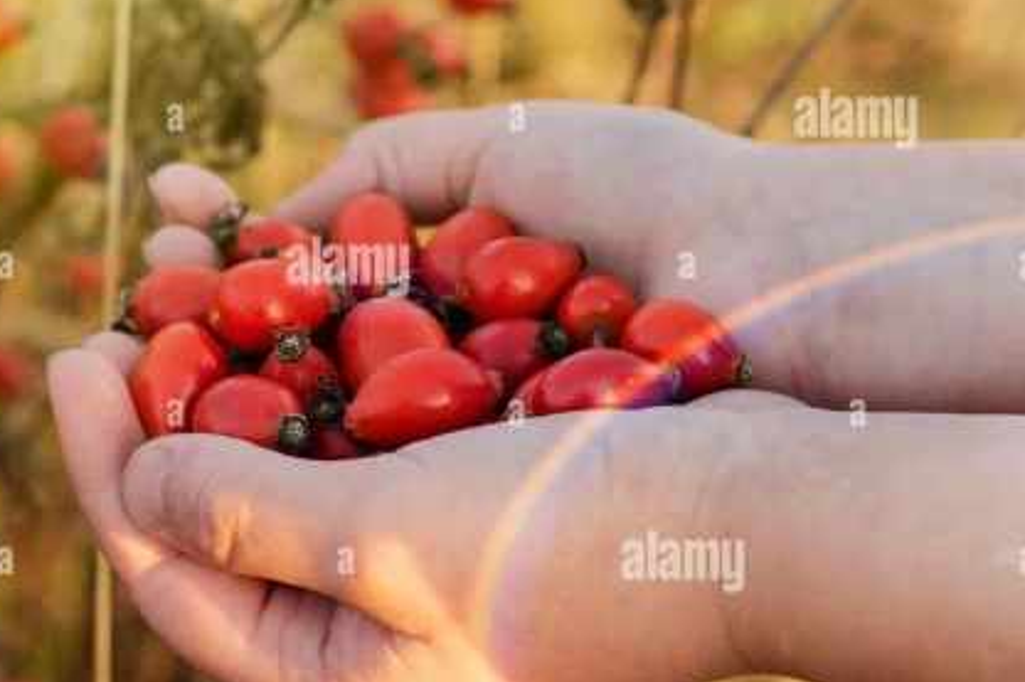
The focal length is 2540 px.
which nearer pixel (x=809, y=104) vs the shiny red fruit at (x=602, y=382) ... The shiny red fruit at (x=602, y=382)
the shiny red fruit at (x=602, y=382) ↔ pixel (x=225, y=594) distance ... 6.0 cm
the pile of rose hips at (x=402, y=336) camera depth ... 36.6 cm
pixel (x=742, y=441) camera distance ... 32.4 cm
